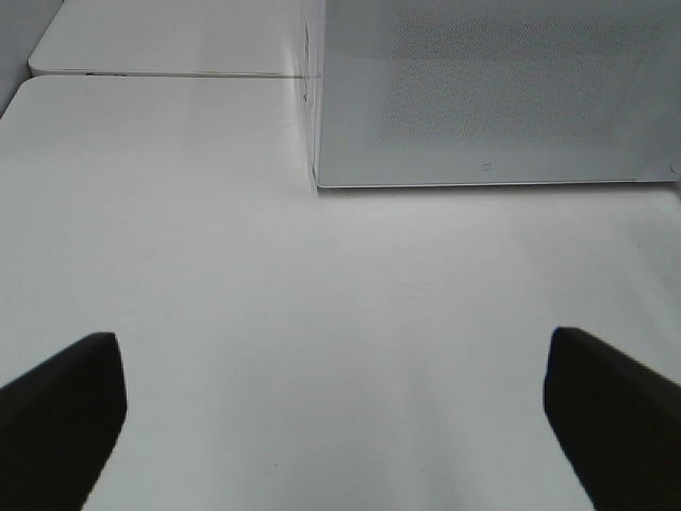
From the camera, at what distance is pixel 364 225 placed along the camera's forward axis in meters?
0.519

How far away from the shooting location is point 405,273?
480mm

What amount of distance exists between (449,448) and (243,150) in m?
0.377

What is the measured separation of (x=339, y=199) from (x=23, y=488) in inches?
18.46

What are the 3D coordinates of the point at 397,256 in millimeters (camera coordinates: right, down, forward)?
(55, 22, 494)

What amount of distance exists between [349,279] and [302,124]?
24.2cm

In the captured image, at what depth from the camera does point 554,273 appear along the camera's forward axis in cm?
49.0

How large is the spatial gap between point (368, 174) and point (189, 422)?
0.906 feet

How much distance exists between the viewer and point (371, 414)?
0.385 meters

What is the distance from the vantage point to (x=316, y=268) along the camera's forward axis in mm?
478

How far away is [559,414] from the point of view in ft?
0.383

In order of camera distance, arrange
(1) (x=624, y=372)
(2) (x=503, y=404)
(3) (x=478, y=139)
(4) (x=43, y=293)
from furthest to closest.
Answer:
(3) (x=478, y=139)
(4) (x=43, y=293)
(2) (x=503, y=404)
(1) (x=624, y=372)

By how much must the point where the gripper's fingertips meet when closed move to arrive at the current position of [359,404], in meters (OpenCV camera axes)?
(0.015, 0.096, 0.270)

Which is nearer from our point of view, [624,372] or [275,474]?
[624,372]

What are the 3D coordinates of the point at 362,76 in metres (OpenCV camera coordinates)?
(0.020, -0.130, 0.439)

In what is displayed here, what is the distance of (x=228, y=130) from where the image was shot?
61.6 centimetres

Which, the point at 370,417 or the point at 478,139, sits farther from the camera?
the point at 478,139

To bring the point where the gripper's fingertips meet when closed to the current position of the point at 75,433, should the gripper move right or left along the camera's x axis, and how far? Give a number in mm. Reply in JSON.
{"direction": "left", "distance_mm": 49}

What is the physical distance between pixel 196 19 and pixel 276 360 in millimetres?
597

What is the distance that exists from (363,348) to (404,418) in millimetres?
64

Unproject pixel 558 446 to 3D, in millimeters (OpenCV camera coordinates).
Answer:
(156, 152, 376)

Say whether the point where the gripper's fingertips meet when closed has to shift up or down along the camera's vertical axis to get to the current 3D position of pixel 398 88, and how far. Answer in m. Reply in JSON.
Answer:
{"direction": "up", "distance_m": 0.155}

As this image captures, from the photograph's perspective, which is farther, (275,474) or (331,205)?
(331,205)

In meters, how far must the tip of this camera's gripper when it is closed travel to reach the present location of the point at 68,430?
0.055

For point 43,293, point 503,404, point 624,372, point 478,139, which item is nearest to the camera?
point 624,372

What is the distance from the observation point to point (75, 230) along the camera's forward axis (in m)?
0.495

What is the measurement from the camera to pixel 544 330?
1.460 ft
